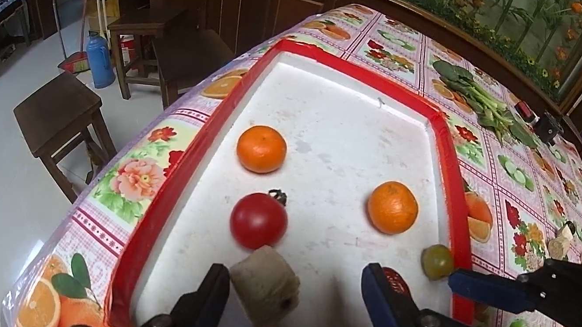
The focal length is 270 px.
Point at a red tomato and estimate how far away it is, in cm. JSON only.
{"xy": [259, 218], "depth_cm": 14.1}
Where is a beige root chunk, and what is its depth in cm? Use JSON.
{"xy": [267, 285], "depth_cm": 11.4}
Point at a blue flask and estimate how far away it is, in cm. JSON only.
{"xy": [96, 49], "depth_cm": 107.1}
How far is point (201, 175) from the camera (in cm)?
17.7
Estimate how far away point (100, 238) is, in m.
0.14
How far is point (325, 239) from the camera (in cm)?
17.4
